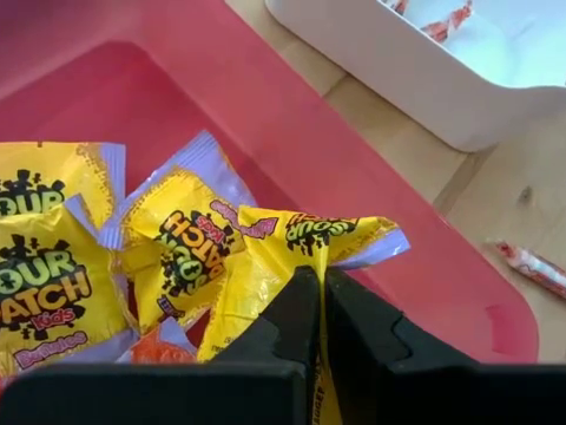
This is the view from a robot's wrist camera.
From the viewpoint of this photo, the yellow square packet located at column 294, row 241 is 11.3 centimetres away.
The depth of the spot at pixel column 439, row 93 minus the depth of the spot at pixel column 77, row 218 comes out to 7.4 centimetres.
In this image, the depth of the spot at pixel column 486, row 234 is roughly 23.6 centimetres.
The scene depth at the spot at pixel column 495, row 333 is 15.5 centimetres.
Along the camera's viewing axis, the spot at pixel column 252, row 58 is 18.6 centimetres out.
The spot at pixel column 150, row 321 appears at a camera distance of 15.5 centimetres.
The range from the camera to the spot at pixel column 218, row 325 is 11.0 centimetres.
